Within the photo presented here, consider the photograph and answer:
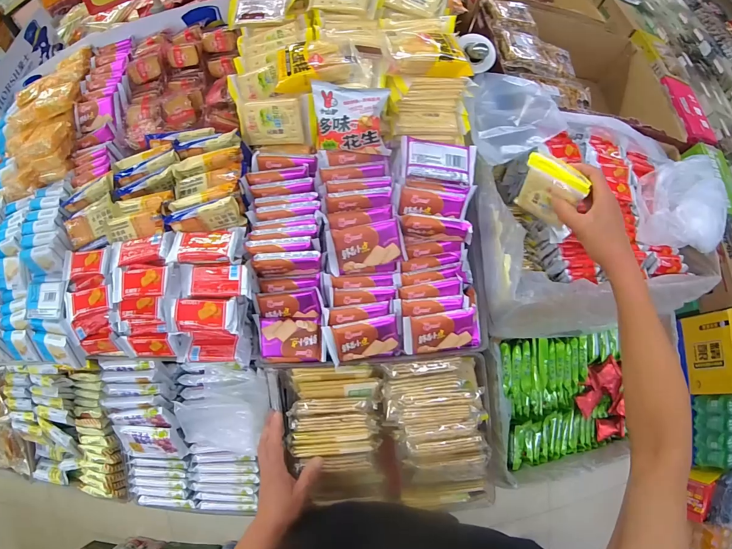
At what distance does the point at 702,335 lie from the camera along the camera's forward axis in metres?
1.02

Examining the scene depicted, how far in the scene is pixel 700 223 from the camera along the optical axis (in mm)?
430

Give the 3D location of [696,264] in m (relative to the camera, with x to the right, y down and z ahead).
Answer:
(0.601, -0.040, 0.487)

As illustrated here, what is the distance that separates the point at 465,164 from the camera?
427 millimetres

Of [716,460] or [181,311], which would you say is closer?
[181,311]

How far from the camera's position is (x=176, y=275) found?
40.9 centimetres

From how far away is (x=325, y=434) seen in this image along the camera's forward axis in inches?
17.92

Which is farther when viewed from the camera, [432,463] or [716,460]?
[716,460]

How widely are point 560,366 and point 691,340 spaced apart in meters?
1.17

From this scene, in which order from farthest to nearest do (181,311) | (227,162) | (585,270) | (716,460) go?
(716,460)
(585,270)
(227,162)
(181,311)

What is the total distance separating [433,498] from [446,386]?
18.3cm

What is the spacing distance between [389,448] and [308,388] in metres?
0.16

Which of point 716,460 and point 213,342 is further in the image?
point 716,460

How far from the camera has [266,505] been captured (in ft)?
1.30

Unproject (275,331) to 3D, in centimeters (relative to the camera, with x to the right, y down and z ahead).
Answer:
(-10.8, 6.6, 43.2)

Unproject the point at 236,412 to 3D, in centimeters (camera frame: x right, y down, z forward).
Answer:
(-17.7, 17.9, 45.4)

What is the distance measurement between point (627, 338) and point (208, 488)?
61.2cm

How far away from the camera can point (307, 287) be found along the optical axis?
0.45 meters

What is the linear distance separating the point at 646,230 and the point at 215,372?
71.1 cm

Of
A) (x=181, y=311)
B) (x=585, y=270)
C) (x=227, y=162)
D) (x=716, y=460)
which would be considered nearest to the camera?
(x=181, y=311)

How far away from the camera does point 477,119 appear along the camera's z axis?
0.50 metres

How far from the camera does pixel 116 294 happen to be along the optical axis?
0.39 meters

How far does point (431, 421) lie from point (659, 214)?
47.9cm
